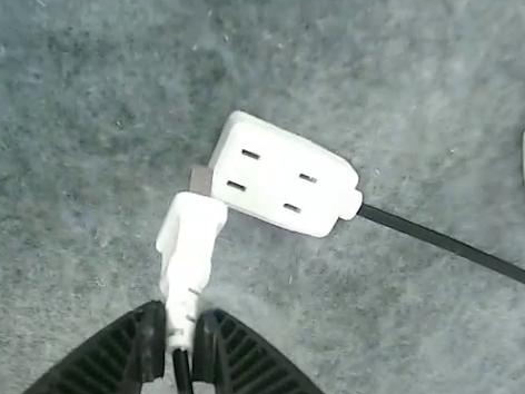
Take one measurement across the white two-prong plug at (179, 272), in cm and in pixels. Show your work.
Actual size ≈ 3.9 cm
Endpoints: (165, 324), (200, 196)
Apparent size = sqrt((200 - 165)^2 + (324 - 196)^2) = 133 px
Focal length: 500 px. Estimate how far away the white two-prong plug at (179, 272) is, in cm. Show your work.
Depth = focal length * actual size / apparent size = 500 * 3.9 / 133 = 14.7 cm
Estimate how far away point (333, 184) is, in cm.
17.3
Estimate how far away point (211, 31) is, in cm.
17.0
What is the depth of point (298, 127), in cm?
18.4
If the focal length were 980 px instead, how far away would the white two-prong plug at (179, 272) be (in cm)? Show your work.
Depth = focal length * actual size / apparent size = 980 * 3.9 / 133 = 28.7 cm
